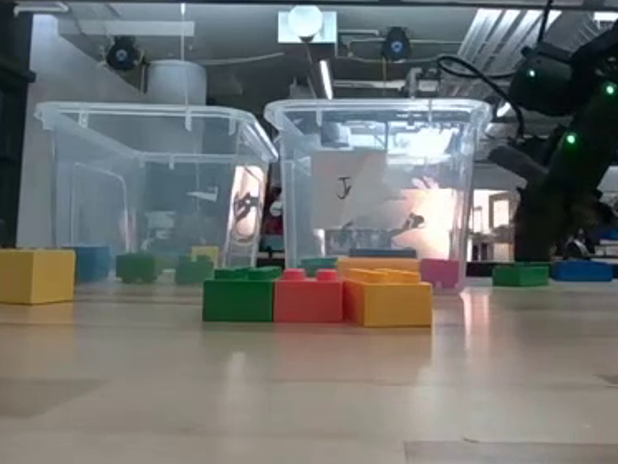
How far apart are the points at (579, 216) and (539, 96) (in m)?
0.134
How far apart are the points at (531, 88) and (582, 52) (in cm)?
6.4
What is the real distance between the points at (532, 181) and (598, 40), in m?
0.157
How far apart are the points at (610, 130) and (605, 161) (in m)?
0.031
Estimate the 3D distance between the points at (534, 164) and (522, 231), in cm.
9.9
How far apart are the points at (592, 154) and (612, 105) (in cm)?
5.1
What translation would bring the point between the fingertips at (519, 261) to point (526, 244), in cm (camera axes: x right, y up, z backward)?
0.3, 1.9, 1.2
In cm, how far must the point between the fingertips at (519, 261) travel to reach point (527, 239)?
2.8
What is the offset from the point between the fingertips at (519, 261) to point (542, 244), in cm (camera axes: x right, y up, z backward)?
2.0, 1.9, 1.4
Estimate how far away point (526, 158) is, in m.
0.499
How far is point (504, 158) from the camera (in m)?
0.517
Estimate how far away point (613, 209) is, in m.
0.575
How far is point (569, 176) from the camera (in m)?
0.536
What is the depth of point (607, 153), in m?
0.534
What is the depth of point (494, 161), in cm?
52.6
